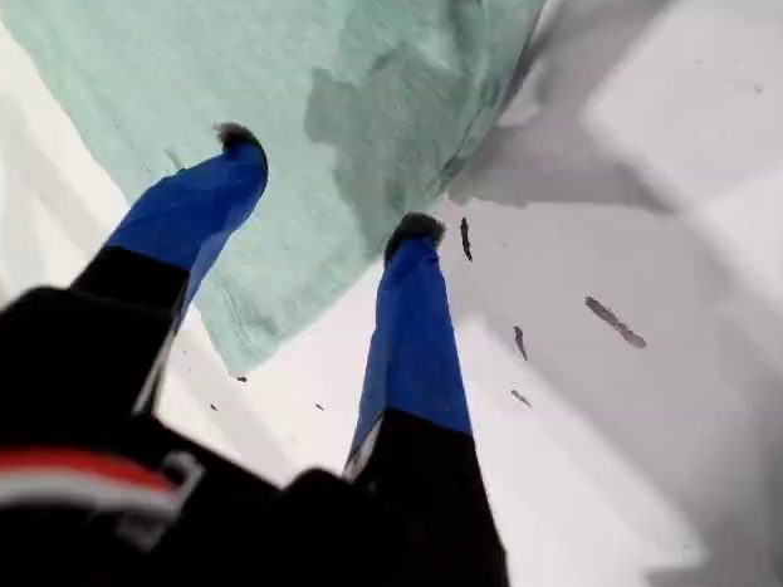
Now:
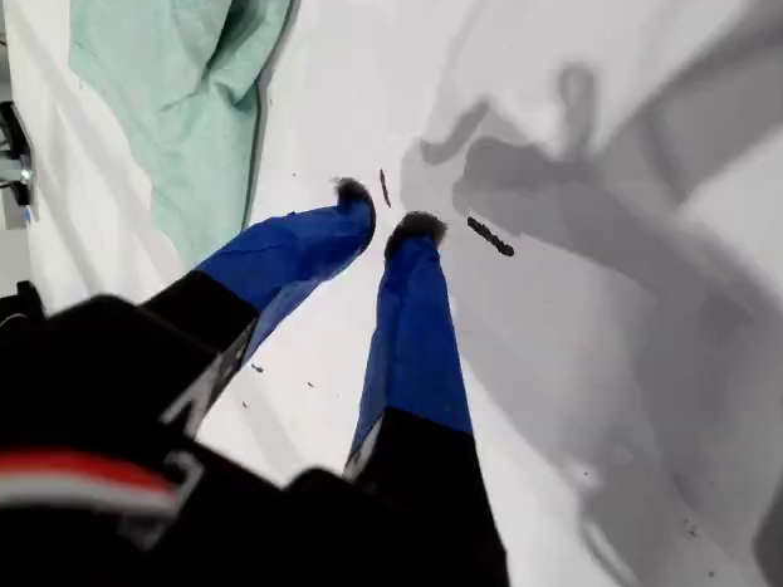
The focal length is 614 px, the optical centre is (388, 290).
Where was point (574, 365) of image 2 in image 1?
[707, 458]
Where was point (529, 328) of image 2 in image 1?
[657, 418]
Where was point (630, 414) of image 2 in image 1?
[764, 507]
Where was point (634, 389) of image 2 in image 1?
[774, 489]
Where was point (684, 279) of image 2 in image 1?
out of view
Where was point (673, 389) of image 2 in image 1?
out of view
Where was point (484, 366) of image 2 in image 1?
[589, 438]
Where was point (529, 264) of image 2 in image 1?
[672, 364]
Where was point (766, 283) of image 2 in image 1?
out of view
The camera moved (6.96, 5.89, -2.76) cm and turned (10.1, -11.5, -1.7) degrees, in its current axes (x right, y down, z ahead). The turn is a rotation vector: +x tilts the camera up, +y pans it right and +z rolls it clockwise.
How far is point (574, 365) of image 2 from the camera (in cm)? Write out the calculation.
Match in image 1: (707, 458)
Lens distortion: small
Without the rotation = (707, 458) rotated by (-10.1, 11.5, 1.7) degrees = (910, 632)
Disparity in x = 910 - 574 = 336 px
Pixels from centre = 910 - 388 = 522 px
Depth = (focal length * move right - pixels from centre * move ahead) / disparity = (614 * 6.96 - 522 * (-2.76)) / 336 = (4273.44 - (-1440.72)) / 336 = 5714.16 / 336 = 17.0 cm
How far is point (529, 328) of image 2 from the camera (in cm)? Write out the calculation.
Match in image 1: (657, 418)
Lens distortion: small
Without the rotation = (657, 418) rotated by (-10.1, 11.5, 1.7) degrees = (837, 573)
Disparity in x = 837 - 529 = 308 px
Pixels from centre = 837 - 388 = 449 px
Depth = (focal length * move right - pixels from centre * move ahead) / disparity = (614 * 6.96 - 449 * (-2.76)) / 308 = (4273.44 - (-1239.24)) / 308 = 5512.68 / 308 = 17.9 cm
